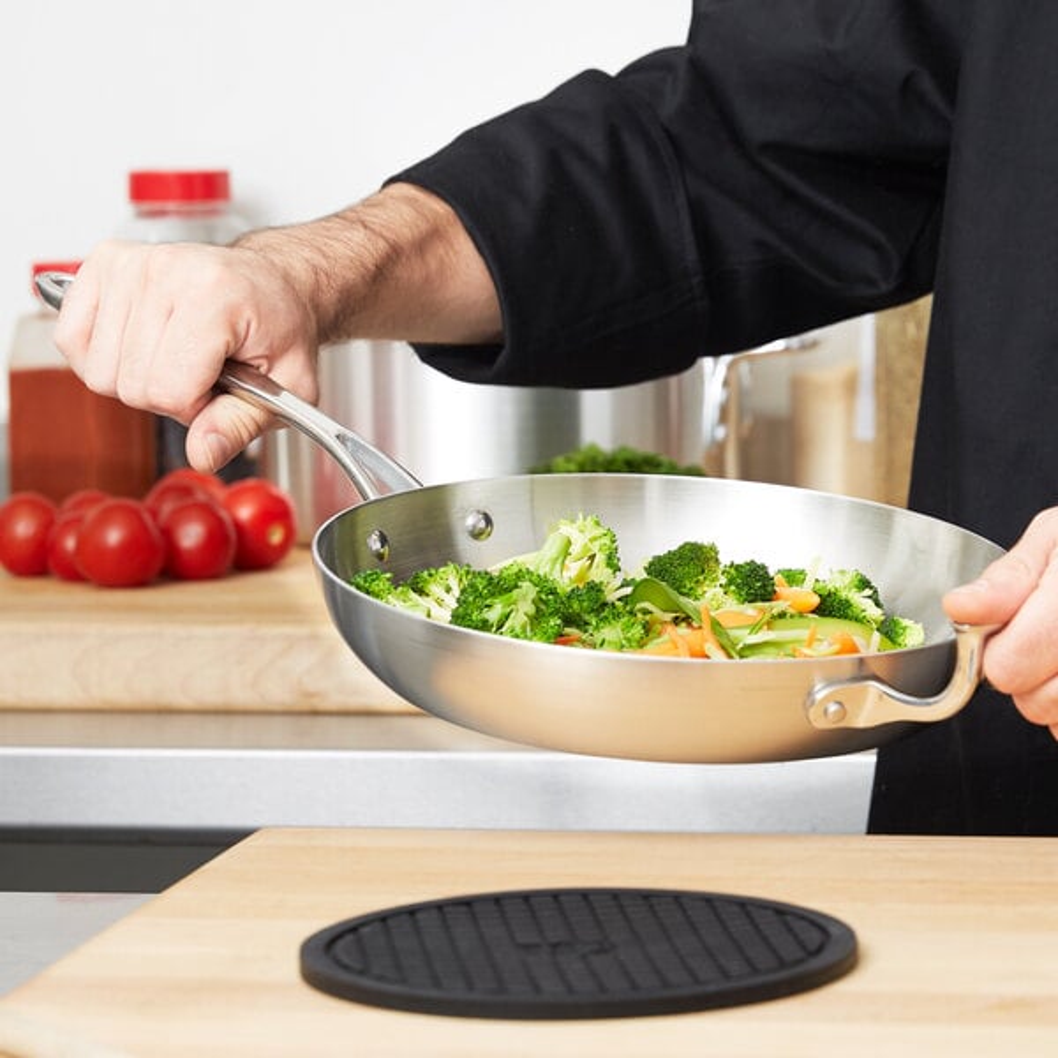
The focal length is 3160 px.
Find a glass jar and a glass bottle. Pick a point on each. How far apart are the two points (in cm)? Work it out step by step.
Glass jar: pixel (182, 223), depth ≈ 233.3 cm
Glass bottle: pixel (67, 418), depth ≈ 229.8 cm
Gap across the image ≈ 16.6 cm
Depth gap = 233.3 - 229.8 = 3.5 cm
Distance = √(gap across the image² + depth gap²) = √(16.6² + 3.5²) = 17.0 cm
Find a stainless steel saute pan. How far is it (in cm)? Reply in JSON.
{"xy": [605, 678], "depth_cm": 129.3}
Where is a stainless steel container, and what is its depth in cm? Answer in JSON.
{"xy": [469, 425], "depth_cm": 215.6}
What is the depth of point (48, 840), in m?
1.837
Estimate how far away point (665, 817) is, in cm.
180.1
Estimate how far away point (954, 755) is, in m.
1.658
